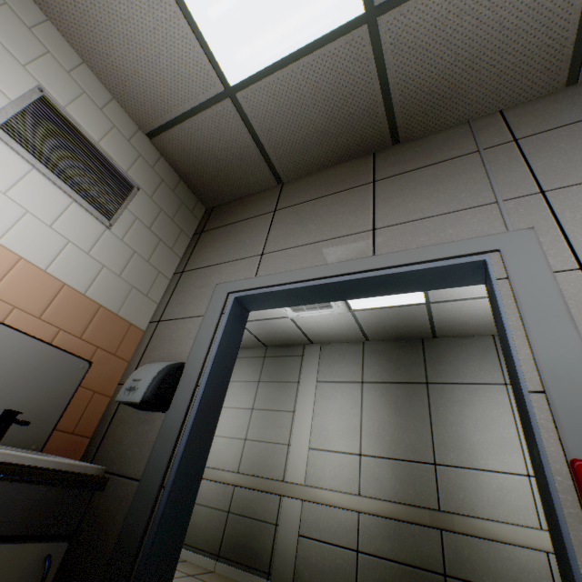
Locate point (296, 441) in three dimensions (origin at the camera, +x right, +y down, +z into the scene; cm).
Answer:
(8, 229, 443)

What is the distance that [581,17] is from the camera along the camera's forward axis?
153 centimetres

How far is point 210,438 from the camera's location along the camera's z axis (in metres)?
1.65

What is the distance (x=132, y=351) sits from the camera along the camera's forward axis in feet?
7.00

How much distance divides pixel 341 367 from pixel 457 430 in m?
1.78

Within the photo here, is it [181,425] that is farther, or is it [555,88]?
[555,88]

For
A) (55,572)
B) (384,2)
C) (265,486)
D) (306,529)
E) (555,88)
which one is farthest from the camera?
(265,486)

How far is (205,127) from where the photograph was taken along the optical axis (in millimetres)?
2334

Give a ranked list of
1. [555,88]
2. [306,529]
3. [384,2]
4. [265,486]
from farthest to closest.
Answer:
[265,486] > [306,529] > [555,88] > [384,2]

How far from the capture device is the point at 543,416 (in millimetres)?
949

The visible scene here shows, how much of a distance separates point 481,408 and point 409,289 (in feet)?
10.1

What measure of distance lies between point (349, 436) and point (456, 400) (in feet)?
4.99

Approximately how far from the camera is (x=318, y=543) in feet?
11.9

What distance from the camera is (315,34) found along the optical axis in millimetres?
1750

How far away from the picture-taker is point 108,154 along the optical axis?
2.17 meters

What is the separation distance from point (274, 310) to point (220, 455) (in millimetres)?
2627

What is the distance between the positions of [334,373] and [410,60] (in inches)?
162

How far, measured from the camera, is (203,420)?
1.62m

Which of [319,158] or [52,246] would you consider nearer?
[52,246]

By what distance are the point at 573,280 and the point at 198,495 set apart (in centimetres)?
545

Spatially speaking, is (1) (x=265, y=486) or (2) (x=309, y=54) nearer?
(2) (x=309, y=54)

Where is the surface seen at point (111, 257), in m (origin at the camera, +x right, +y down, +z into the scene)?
(-1.29, -0.24, 2.08)

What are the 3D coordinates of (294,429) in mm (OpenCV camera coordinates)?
(50, 2165, 4543)
